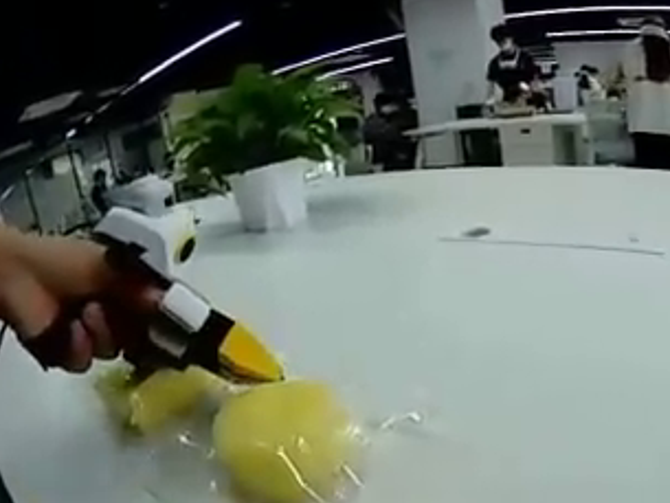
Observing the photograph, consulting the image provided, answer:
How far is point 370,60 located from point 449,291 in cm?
590.0

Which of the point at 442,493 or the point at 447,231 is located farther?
the point at 447,231

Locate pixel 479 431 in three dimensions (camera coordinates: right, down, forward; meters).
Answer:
(0.084, 0.105, 0.247)

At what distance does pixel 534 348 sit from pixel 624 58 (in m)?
2.620

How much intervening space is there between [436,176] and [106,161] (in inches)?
236.00

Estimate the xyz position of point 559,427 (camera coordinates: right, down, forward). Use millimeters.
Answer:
(129, 100, 231)

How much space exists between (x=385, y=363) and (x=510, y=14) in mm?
6514

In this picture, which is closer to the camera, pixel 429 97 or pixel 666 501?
pixel 666 501

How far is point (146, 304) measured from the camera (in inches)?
12.00

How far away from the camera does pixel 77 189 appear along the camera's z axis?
5644mm

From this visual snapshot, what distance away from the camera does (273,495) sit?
22.3 centimetres

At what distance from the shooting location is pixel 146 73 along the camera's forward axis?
5644mm

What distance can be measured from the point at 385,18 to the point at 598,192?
221.16 inches

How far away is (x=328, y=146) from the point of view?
2.955 ft

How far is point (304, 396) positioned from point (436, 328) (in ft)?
0.548

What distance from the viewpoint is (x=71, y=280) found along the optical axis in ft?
0.929

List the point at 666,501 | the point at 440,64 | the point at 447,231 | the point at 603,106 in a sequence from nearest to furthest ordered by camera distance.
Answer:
the point at 666,501, the point at 447,231, the point at 603,106, the point at 440,64

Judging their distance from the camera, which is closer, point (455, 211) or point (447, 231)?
point (447, 231)

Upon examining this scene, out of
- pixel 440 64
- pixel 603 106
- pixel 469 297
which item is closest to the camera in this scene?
pixel 469 297

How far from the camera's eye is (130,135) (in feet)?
19.787

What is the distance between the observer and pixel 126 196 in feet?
1.127

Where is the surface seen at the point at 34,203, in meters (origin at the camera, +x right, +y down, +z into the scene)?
(-4.058, -0.836, 5.262)

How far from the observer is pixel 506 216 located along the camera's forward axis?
2.180ft
